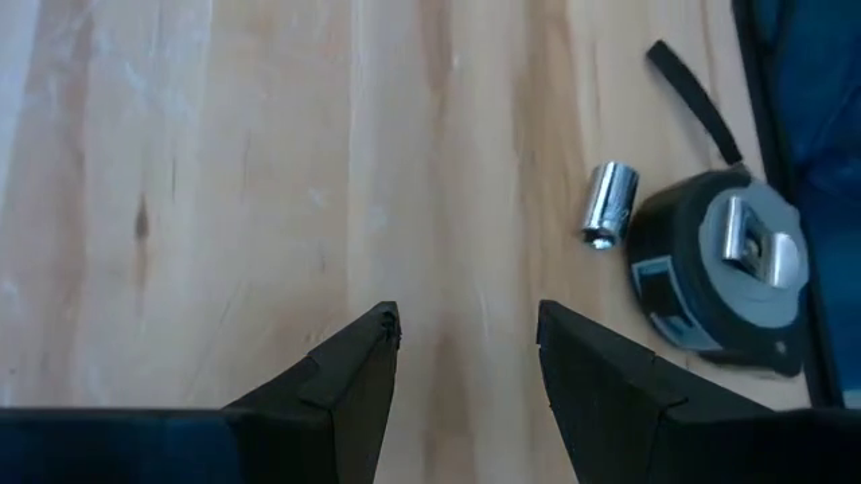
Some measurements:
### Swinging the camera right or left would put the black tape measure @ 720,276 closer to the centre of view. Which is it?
right

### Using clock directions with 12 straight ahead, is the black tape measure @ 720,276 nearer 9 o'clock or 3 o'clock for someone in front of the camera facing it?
9 o'clock

